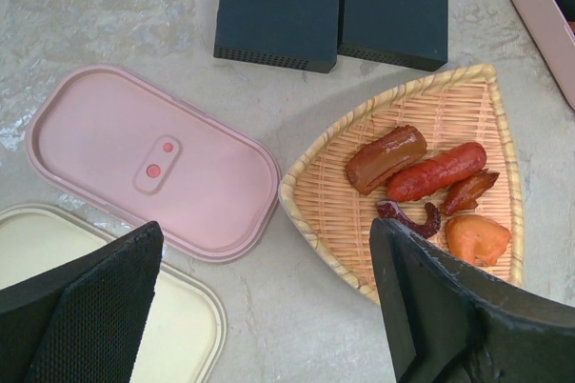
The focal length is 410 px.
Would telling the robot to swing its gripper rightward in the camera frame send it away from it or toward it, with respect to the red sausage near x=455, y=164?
toward it
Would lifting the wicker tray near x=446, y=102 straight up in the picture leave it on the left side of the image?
no
